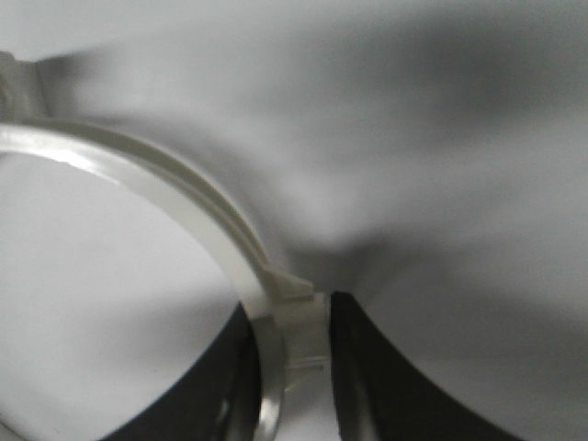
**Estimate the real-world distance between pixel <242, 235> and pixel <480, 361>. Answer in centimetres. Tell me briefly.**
Best guess: 7.8 cm.

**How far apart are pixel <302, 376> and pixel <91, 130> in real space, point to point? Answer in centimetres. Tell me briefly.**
I get 7.7 cm.

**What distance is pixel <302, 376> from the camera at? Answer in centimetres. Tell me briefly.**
That's 11.3 cm.

